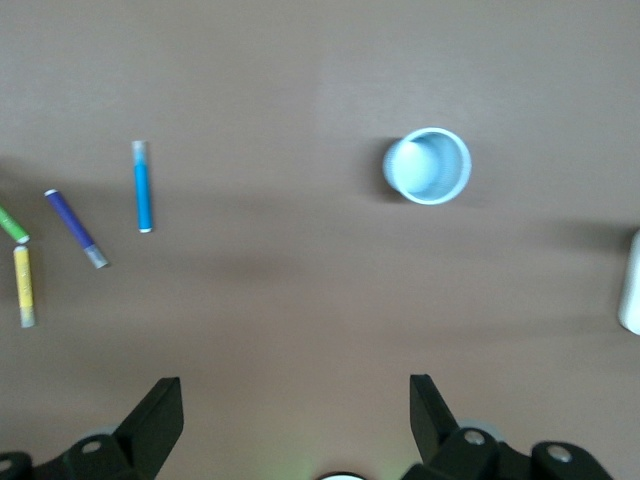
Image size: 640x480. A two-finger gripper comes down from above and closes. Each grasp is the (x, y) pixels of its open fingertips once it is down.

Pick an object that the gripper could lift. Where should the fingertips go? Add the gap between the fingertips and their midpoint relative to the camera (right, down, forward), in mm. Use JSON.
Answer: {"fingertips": [[428, 179], [460, 203]], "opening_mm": 52, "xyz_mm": [153, -63, 484]}

